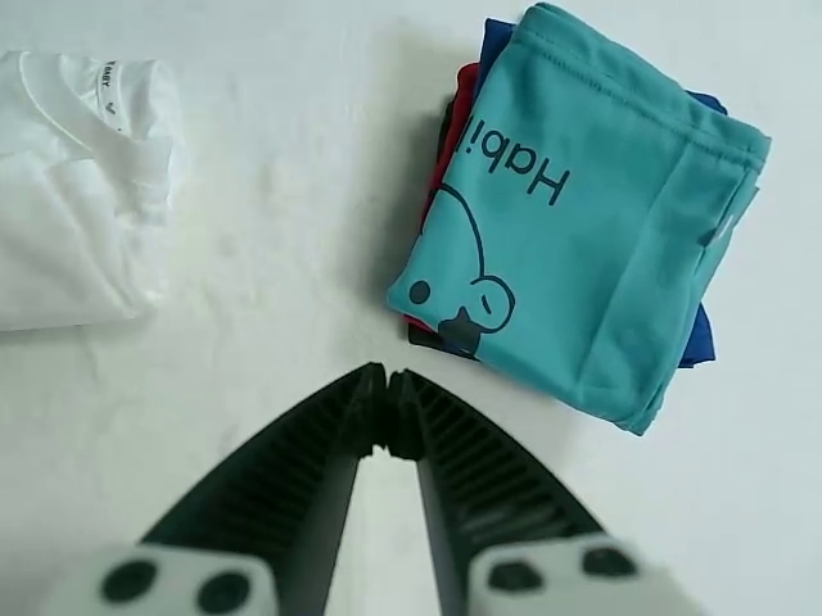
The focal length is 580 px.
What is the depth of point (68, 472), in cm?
27.5
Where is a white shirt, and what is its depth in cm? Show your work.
Location: (71, 193)
Opposite edges: (89, 59), (89, 324)
Size in pixels = 324 - 59 = 265 px
Physical size: about 13.7 cm
Depth = focal length * physical size / size in pixels = 580 * 13.7 / 265 = 30.0 cm
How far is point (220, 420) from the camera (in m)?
0.295
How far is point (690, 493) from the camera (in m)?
0.355
